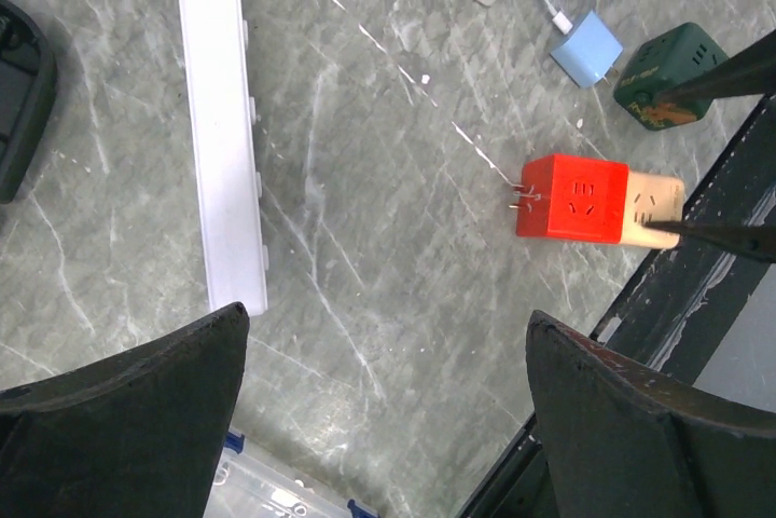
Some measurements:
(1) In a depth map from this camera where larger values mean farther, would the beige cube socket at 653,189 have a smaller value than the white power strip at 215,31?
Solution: no
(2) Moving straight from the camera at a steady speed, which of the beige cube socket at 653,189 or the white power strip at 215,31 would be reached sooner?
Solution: the white power strip
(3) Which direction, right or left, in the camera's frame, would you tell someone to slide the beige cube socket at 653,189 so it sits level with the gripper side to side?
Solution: left
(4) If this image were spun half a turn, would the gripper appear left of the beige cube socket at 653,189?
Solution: no
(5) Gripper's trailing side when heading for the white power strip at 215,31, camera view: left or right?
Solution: right
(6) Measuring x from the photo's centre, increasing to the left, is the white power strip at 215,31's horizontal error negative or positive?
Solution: positive
